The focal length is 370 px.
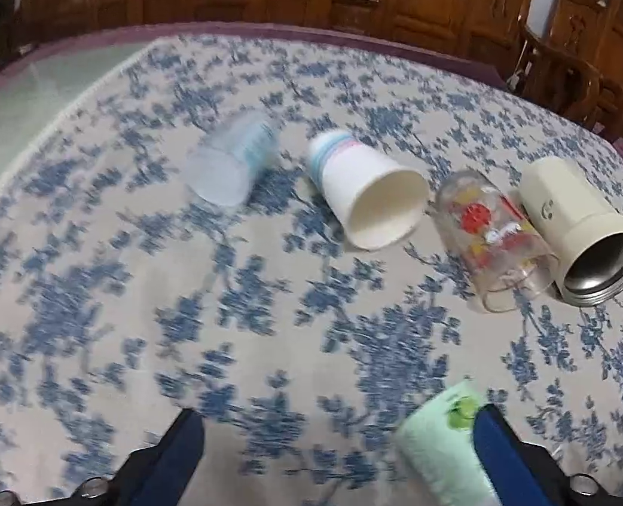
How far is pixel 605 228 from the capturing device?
0.213 m

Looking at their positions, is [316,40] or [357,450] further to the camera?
[316,40]

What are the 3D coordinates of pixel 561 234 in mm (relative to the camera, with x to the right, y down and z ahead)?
(201, -23, 250)

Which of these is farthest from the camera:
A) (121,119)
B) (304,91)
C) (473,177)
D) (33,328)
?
(304,91)

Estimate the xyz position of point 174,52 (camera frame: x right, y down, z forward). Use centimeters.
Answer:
(-23.8, -35.4, 53.9)

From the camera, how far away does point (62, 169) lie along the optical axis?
312 millimetres

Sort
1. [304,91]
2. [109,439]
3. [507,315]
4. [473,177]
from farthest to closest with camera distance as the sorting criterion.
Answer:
[304,91] → [473,177] → [507,315] → [109,439]

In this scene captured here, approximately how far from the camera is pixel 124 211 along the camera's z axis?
0.909ft

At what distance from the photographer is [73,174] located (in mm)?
307

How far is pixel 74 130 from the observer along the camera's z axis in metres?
0.364

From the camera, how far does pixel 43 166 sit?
31.5 cm

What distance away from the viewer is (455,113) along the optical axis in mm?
481

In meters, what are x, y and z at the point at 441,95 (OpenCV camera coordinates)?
(0.197, -0.255, 0.518)

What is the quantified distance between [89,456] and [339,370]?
0.157 meters

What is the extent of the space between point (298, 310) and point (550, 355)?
0.193 metres

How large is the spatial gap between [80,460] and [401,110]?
49.2cm

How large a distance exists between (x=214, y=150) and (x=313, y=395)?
7.19 inches

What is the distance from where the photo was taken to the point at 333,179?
25.8 centimetres

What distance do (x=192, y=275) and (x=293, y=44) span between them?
0.536 meters

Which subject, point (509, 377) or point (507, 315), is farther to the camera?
point (507, 315)

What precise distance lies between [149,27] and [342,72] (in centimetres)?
104.8

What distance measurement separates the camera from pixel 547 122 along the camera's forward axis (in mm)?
563
